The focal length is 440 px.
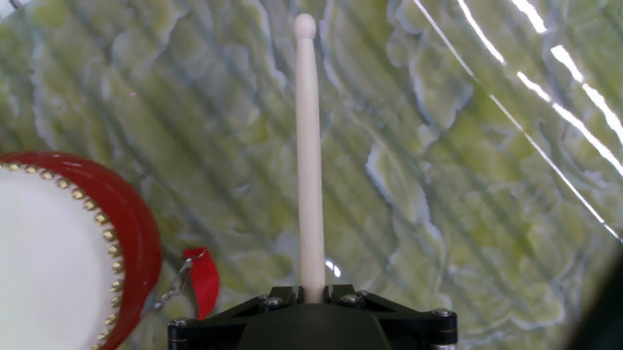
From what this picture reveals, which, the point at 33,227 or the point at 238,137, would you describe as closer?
the point at 33,227

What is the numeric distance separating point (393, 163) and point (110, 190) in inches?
10.05

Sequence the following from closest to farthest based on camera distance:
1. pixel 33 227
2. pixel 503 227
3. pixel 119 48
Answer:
pixel 33 227
pixel 119 48
pixel 503 227

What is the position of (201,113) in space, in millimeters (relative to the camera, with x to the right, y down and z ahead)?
(-109, -65, 421)

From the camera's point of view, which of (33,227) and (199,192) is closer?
(33,227)

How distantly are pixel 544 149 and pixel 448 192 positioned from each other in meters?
0.105

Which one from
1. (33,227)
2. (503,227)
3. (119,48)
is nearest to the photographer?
(33,227)

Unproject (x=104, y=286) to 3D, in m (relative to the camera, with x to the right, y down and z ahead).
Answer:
(-0.151, 0.075, 0.316)

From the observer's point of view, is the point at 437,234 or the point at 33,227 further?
the point at 437,234

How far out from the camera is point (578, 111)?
0.439 m

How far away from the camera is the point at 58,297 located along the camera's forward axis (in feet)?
1.023

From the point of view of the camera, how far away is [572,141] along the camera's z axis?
44.1 centimetres

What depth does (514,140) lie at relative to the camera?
43.8cm

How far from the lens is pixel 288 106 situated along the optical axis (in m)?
0.426

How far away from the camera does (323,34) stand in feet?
1.385

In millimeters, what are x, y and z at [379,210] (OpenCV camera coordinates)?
(64, 29, 437)

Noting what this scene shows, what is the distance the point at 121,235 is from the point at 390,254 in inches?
9.79

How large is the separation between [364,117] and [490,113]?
4.90 inches

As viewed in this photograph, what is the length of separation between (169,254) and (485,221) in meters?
0.314

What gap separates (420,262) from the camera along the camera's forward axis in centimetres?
44.2

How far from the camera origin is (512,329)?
452 mm

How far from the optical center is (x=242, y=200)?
42.9cm

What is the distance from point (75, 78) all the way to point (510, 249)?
1.490 feet
